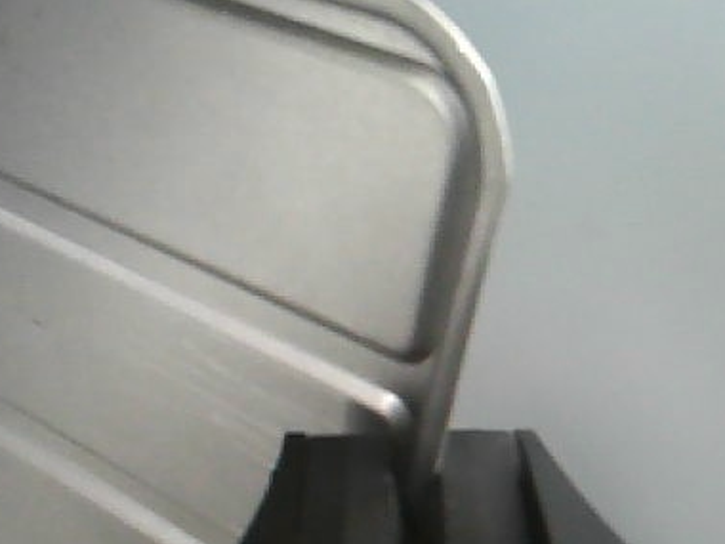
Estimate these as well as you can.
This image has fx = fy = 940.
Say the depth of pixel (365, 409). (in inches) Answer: 4.6 in
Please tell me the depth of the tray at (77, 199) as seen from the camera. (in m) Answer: 0.130 m
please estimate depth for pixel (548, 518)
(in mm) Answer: 93 mm
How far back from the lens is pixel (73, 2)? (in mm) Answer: 123 mm
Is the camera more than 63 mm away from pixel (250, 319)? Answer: yes
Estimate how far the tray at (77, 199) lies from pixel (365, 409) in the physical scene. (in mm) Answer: 49 mm
